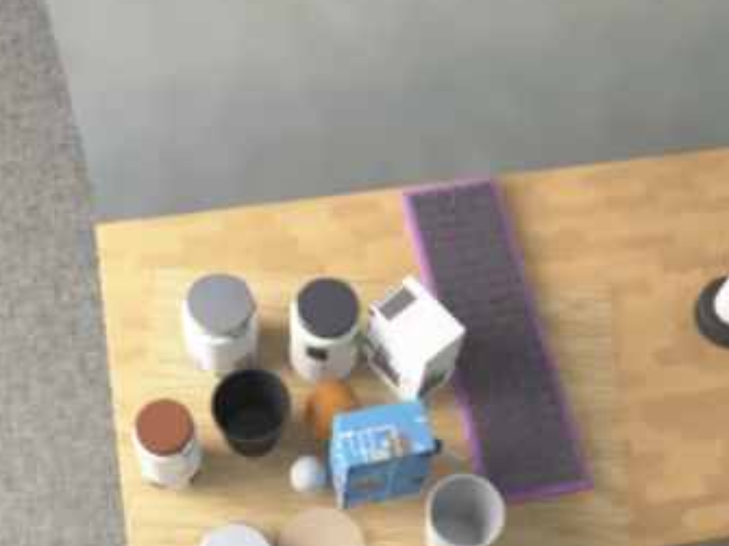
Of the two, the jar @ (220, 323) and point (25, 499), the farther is point (25, 499).
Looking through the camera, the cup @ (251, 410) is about 1.48 m away.
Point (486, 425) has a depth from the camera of 1.48 m.
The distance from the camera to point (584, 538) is 1.44 m.
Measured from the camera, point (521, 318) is 1.55 m away.
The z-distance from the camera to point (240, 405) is 1.47 m.
